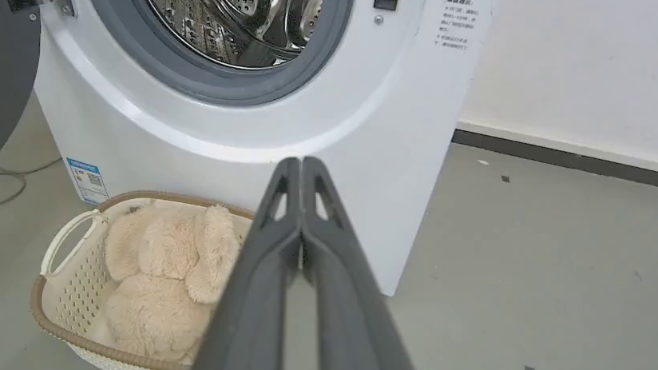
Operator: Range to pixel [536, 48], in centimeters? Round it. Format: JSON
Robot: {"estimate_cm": 82}
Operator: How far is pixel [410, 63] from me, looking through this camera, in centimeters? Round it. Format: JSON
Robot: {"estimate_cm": 39}
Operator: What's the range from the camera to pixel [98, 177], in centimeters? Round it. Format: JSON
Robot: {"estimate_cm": 66}
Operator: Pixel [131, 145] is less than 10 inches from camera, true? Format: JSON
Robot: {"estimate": false}
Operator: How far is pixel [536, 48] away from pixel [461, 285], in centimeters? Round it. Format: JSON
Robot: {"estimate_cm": 51}
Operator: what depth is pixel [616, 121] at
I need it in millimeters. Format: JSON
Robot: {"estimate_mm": 877}
